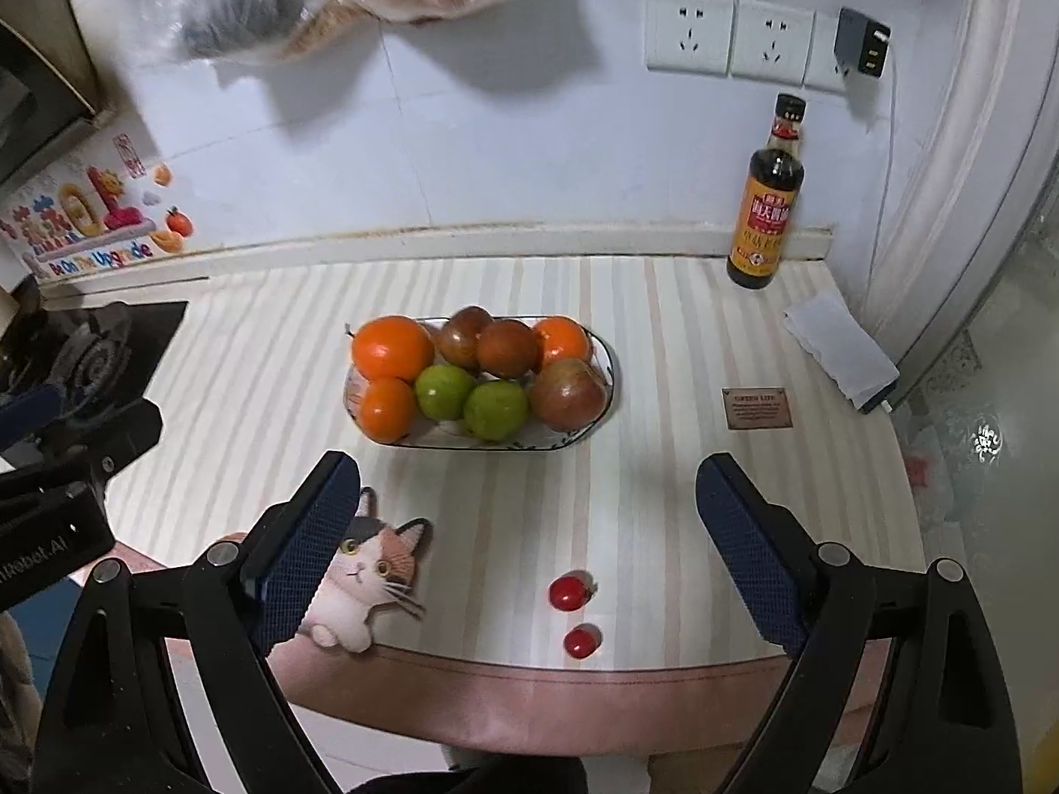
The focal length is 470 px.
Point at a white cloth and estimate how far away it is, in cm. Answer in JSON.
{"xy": [841, 350], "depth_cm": 44.1}
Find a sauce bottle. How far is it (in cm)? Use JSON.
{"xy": [766, 197], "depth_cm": 43.3}
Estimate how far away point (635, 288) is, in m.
0.55
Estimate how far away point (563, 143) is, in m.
0.48
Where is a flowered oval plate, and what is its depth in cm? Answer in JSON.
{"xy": [597, 418], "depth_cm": 41.5}
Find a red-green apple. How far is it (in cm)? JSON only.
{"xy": [569, 395], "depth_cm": 38.4}
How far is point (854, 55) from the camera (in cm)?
30.3
